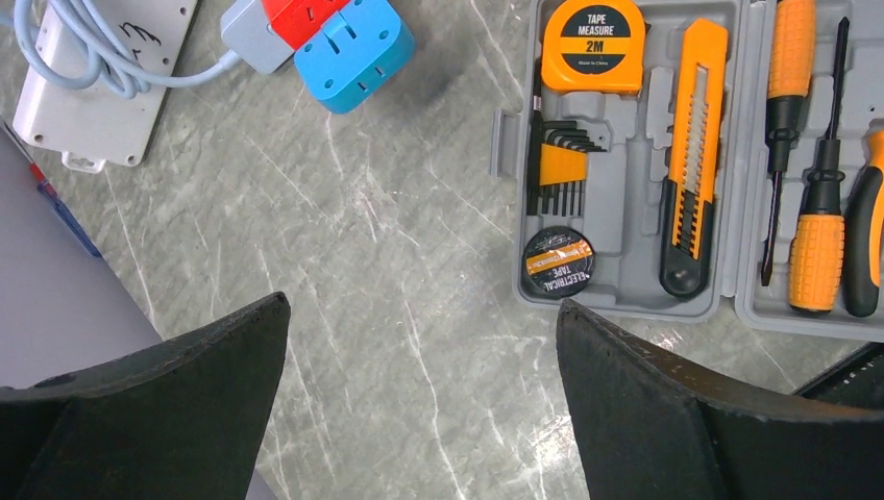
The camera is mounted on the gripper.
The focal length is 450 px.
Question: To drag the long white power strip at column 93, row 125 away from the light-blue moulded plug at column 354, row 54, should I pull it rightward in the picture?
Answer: no

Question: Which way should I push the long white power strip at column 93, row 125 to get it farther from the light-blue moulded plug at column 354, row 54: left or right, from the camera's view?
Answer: left

